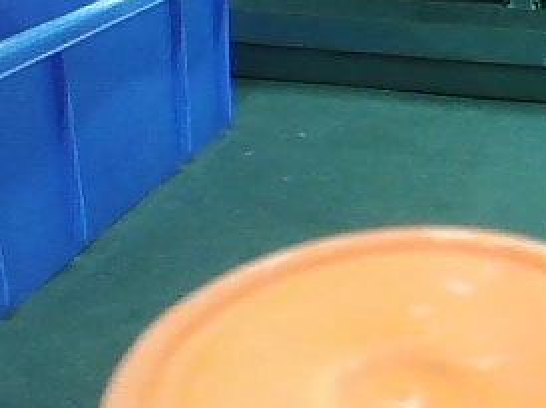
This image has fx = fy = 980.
- If I'm looking through this camera, how far away is the spot at (297, 86)?
Options: 1135mm | 2424mm | 11061mm | 5178mm
- 1135mm
- is the spot at (70, 190) nearer to camera compared to the spot at (381, 257)
Options: Yes | No
- No
- Camera-to-spot at (411, 138) range?
Options: 963mm | 676mm | 1372mm
- 963mm
